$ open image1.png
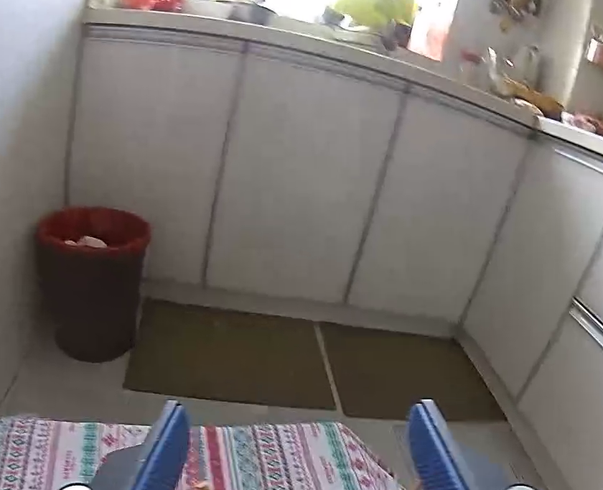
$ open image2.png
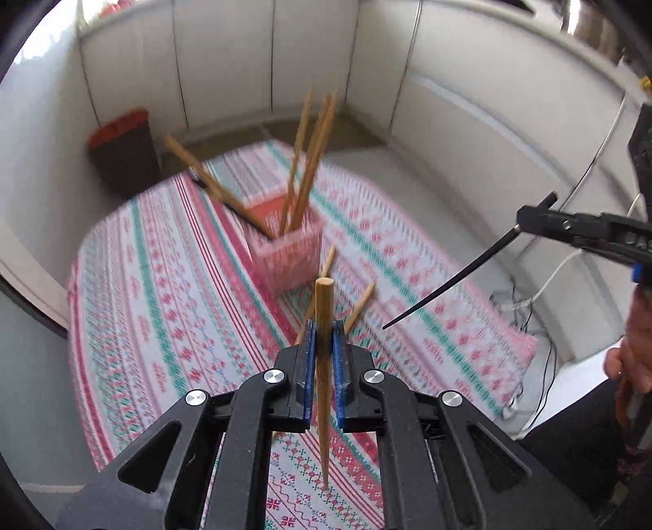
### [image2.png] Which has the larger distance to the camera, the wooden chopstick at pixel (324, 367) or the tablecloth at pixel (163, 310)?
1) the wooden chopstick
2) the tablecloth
2) the tablecloth

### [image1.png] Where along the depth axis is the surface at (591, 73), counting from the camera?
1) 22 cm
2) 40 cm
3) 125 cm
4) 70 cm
3) 125 cm

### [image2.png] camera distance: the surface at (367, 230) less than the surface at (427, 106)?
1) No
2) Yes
2) Yes

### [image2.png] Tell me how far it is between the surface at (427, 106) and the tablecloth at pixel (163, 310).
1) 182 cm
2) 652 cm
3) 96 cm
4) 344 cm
3) 96 cm

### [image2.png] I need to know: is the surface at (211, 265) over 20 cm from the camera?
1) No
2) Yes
2) Yes

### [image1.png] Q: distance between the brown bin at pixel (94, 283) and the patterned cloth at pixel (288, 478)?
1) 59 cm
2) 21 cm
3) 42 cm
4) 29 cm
1) 59 cm

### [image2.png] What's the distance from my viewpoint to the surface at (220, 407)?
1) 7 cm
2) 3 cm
1) 7 cm

